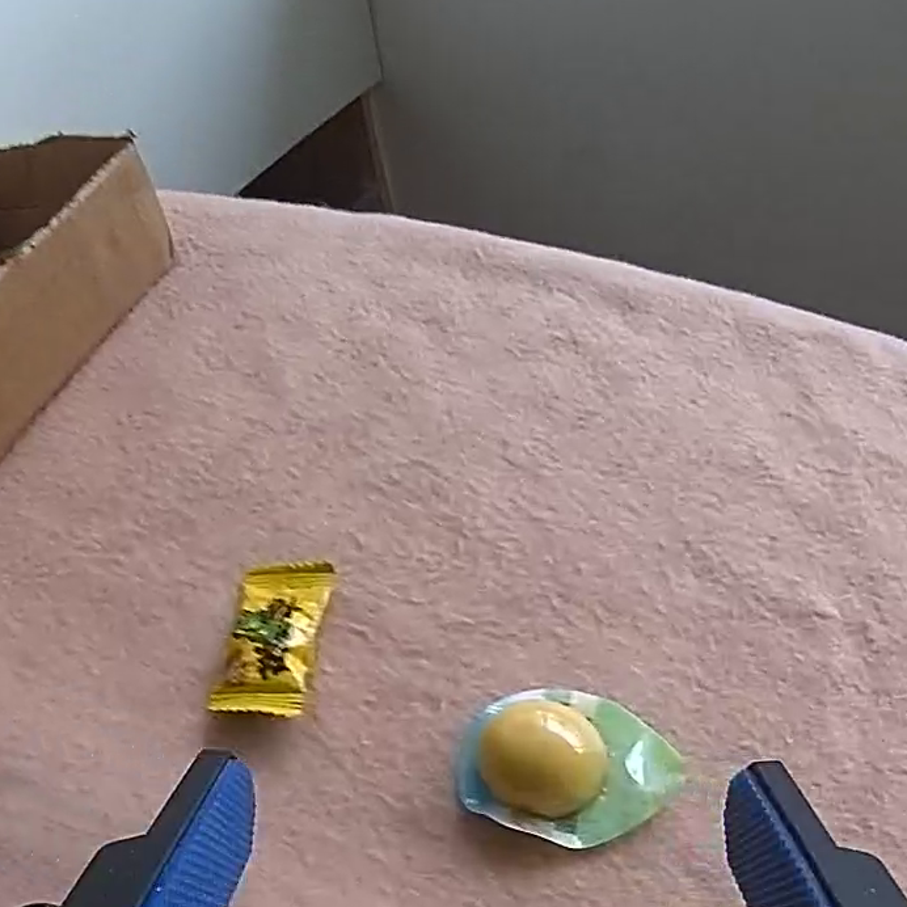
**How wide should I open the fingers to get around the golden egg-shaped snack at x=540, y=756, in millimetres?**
My estimate is 30 mm.

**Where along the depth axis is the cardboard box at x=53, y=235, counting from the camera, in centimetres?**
24.6 cm, roughly.

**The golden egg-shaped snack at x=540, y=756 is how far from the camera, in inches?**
Somewhere near 6.7 in.

